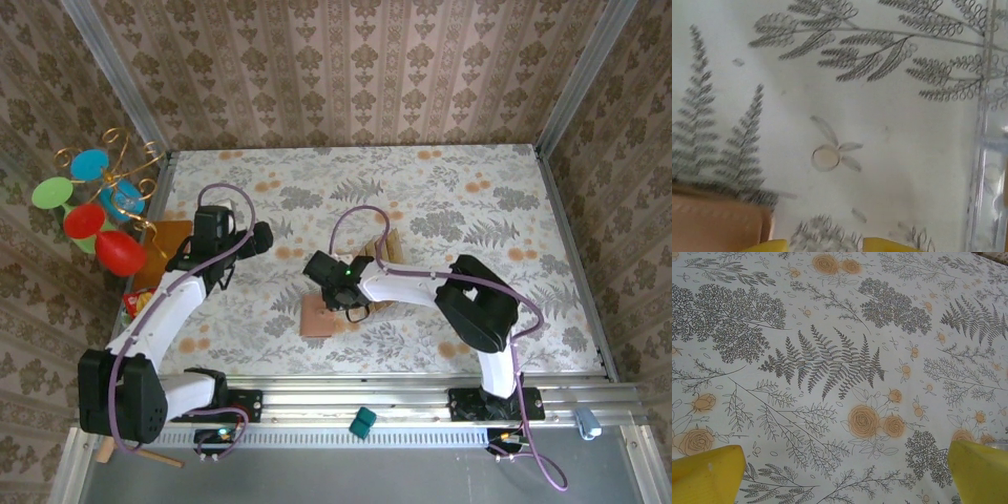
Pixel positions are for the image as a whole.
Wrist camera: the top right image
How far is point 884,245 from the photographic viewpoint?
0.274 feet

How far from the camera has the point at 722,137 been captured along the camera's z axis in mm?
103

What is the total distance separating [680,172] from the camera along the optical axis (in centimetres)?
10.4

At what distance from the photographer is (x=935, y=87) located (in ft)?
0.327

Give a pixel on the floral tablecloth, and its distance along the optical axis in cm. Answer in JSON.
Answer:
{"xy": [803, 98], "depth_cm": 10.1}

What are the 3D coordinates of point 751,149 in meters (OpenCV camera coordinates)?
(-0.029, 0.008, 0.103)

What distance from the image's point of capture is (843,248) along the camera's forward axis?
0.105 m

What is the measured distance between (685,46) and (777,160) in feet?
0.153

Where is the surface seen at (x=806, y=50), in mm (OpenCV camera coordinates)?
(-11, -23, 100)

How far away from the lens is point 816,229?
0.344 ft

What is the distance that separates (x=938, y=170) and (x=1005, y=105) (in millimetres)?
28

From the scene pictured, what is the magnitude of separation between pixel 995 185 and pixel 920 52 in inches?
1.85

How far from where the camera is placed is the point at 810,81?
10.0 cm

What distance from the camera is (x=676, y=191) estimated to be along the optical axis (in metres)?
0.104
